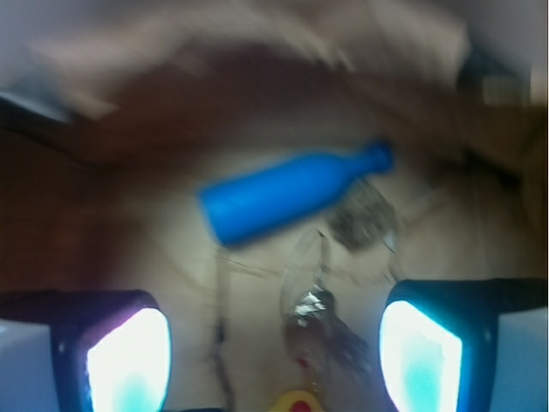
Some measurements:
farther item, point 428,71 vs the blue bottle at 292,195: The blue bottle at 292,195
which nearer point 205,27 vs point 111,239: Point 205,27
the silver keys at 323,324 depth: 15.6 cm
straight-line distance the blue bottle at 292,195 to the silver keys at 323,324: 7.4 cm
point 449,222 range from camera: 16.2 cm
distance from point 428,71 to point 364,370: 14.9 cm
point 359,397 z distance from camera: 14.9 cm
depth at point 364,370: 15.2 cm
